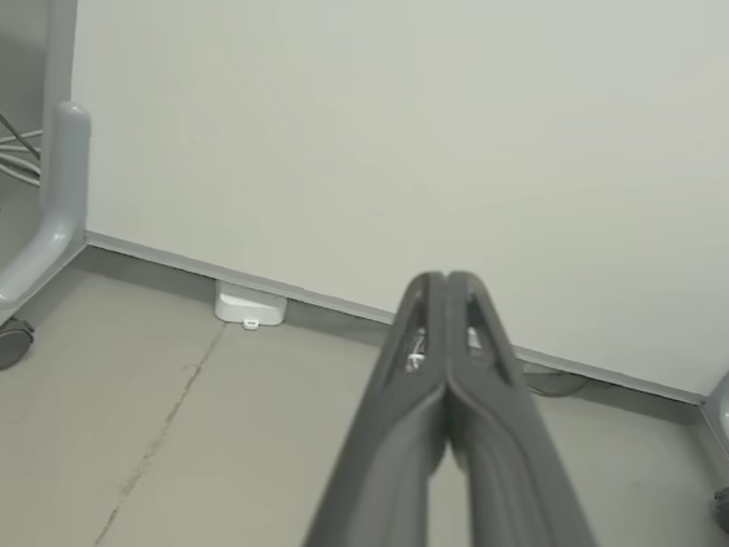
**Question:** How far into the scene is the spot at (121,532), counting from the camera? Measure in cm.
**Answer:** ~61 cm

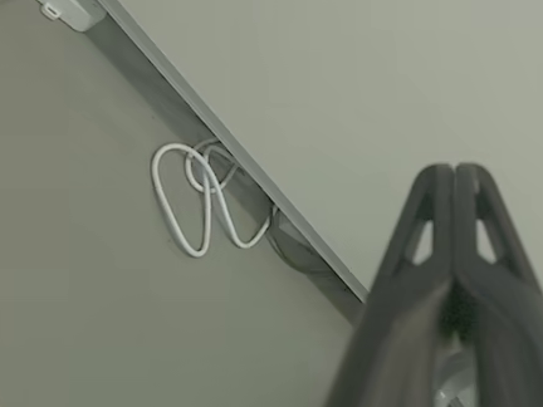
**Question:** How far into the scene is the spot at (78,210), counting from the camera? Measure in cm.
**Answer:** ~74 cm

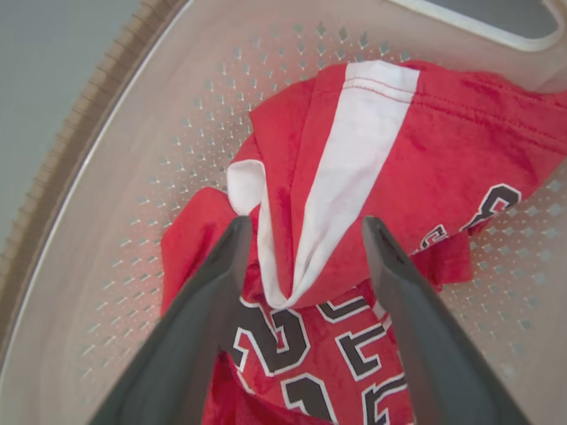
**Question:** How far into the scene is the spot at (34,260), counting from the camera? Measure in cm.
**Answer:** ~14 cm

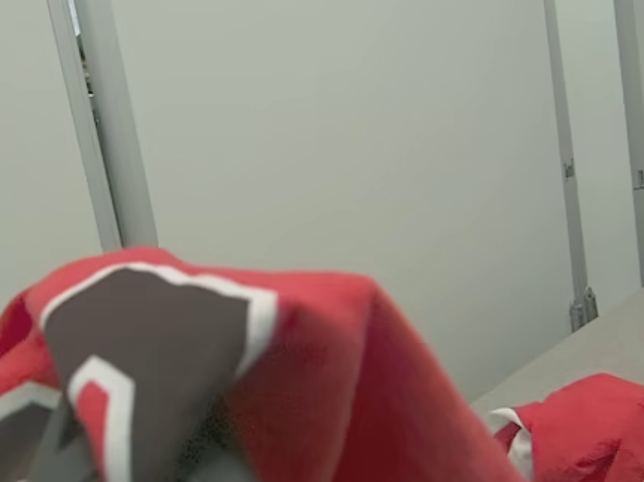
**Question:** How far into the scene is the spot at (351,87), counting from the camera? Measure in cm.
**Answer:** ~108 cm

